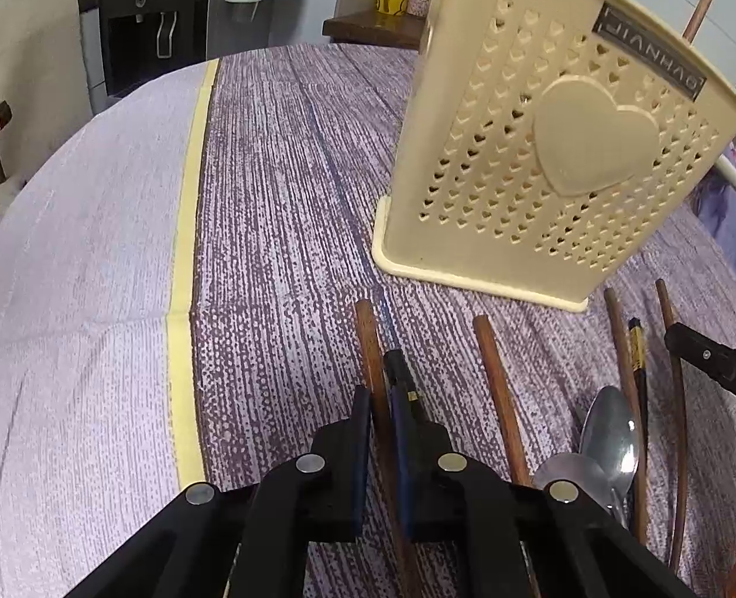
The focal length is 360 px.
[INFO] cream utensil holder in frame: Y
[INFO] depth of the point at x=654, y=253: 252 mm
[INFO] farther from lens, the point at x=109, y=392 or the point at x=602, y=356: the point at x=602, y=356
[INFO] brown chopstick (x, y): x=370, y=354
